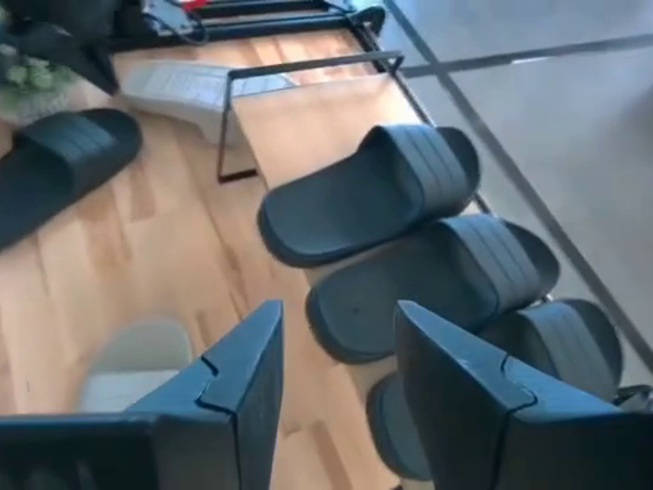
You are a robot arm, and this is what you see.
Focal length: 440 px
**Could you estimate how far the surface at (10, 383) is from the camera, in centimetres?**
40.0 cm

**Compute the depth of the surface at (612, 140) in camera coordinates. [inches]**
87.3 in

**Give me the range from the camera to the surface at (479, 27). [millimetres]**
2443 mm

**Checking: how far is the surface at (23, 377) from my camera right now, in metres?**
0.405 m

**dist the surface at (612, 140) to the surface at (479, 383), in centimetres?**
261.3 cm

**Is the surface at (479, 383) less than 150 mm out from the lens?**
yep

